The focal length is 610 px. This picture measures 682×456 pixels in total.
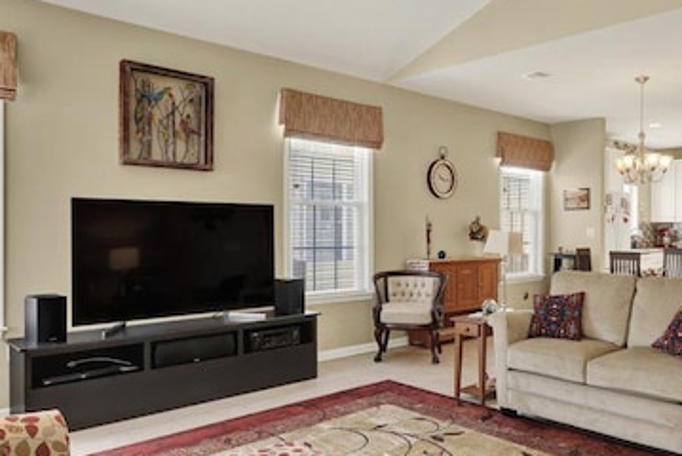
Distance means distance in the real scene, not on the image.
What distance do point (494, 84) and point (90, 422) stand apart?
15.3 ft

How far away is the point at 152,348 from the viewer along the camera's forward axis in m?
4.53

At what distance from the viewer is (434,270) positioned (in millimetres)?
6360

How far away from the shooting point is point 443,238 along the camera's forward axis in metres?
6.97

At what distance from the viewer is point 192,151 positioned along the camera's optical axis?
204 inches

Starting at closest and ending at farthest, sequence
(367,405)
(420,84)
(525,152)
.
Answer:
(367,405) < (420,84) < (525,152)

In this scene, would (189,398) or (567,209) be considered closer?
(189,398)

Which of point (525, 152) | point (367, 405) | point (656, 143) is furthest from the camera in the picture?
point (656, 143)

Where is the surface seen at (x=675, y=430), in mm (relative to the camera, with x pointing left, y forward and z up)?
(-1832, 3084, -1113)

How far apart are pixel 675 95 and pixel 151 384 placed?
19.3 ft

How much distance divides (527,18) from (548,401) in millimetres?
3056

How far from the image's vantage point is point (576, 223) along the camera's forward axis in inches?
312

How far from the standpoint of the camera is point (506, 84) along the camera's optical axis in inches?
243

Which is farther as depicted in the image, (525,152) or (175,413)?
(525,152)

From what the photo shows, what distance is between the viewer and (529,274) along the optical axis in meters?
8.00

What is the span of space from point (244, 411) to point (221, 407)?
0.22m

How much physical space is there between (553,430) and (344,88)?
3818 mm

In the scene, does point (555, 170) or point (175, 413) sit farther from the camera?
point (555, 170)

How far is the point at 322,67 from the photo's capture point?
5.92m

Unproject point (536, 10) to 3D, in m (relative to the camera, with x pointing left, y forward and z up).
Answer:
(-1.59, 4.74, 1.76)

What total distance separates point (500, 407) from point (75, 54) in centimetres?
389

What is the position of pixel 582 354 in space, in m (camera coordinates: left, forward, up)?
(-1.49, 3.57, -0.78)

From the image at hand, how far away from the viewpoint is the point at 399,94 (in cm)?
656
